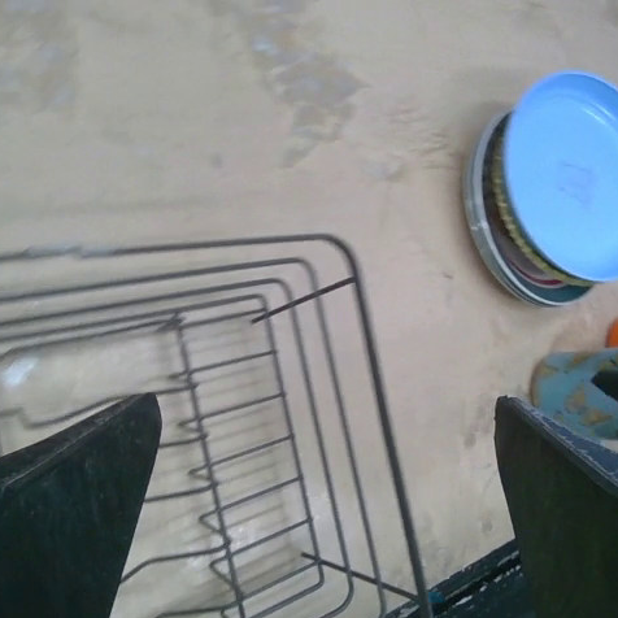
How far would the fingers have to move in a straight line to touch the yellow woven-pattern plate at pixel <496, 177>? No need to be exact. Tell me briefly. 399 mm in a straight line.
